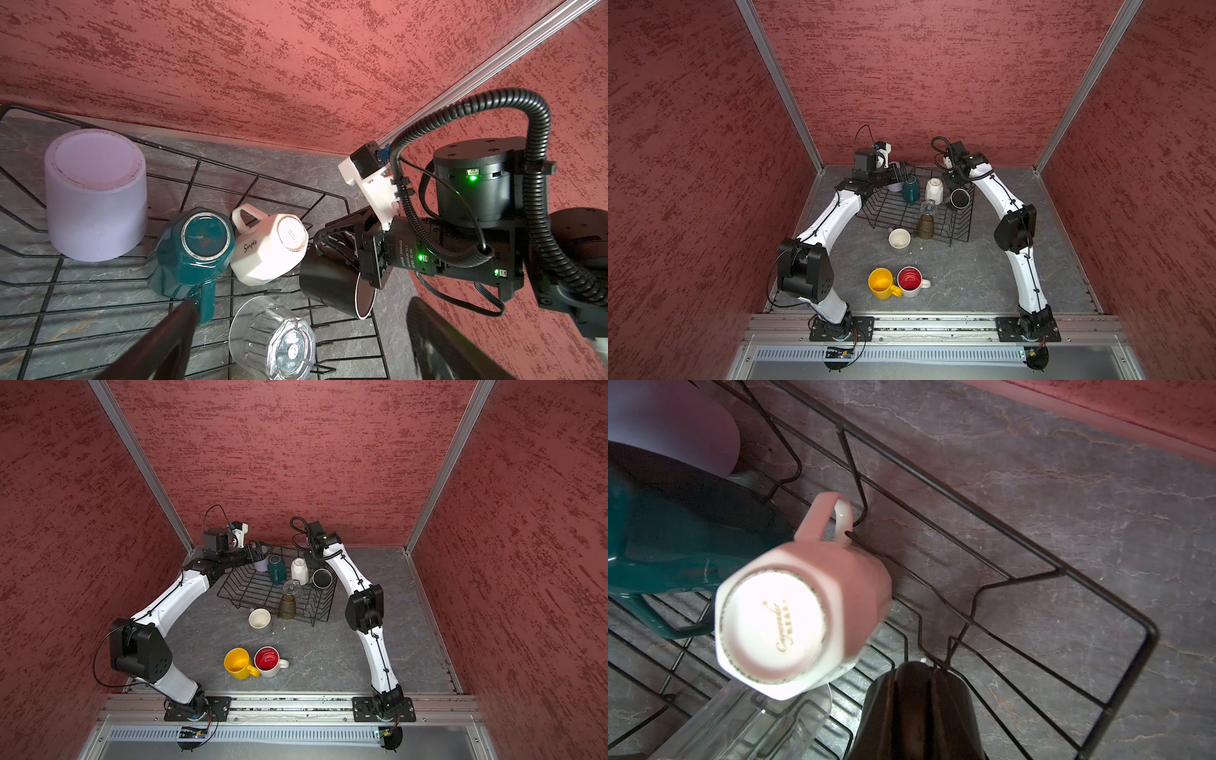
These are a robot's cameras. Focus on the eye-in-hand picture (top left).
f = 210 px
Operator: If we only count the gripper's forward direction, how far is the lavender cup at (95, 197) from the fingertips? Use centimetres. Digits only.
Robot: 8.8
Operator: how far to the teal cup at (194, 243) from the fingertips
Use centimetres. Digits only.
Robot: 15.1
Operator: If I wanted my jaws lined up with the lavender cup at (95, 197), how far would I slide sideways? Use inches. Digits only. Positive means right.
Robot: -6.3
